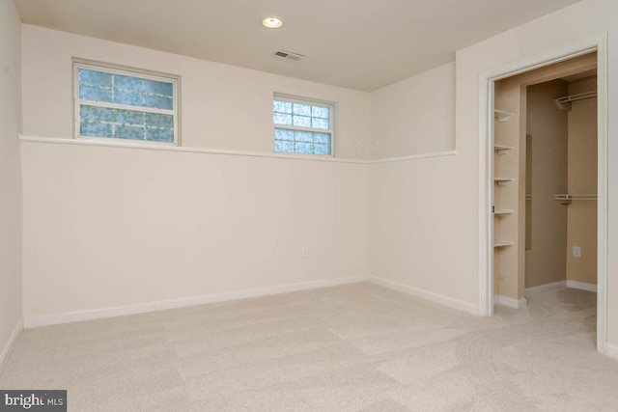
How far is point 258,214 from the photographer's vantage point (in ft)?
13.4

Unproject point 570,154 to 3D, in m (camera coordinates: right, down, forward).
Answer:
(3.24, -0.63, 4.60)

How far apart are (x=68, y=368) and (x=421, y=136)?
3.89 m

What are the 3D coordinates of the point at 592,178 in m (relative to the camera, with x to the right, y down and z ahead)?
(3.35, -0.32, 4.39)

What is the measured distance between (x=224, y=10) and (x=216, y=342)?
8.23 ft

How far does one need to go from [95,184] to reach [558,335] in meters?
4.02

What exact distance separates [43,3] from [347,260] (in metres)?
3.83

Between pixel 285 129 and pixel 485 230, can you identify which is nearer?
pixel 485 230

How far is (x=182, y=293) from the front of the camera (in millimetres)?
3660

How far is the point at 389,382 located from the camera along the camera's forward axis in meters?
2.12

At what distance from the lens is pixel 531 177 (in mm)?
4289

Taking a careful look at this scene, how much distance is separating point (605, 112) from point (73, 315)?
4.37 meters

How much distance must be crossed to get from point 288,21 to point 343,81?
5.39ft

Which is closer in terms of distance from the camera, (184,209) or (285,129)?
(184,209)

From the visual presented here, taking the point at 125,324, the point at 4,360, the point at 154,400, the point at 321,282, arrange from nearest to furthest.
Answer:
the point at 154,400, the point at 4,360, the point at 125,324, the point at 321,282

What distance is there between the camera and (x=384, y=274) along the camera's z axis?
15.0ft

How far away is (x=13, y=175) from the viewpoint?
8.89 ft

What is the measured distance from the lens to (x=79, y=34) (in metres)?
3.29

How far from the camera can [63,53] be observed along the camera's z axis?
3252 mm

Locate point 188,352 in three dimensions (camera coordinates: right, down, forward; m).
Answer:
(-0.82, 1.00, 2.54)

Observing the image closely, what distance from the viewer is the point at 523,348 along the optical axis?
2609 mm

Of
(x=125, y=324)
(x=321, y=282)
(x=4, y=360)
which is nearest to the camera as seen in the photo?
(x=4, y=360)

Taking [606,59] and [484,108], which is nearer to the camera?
[606,59]
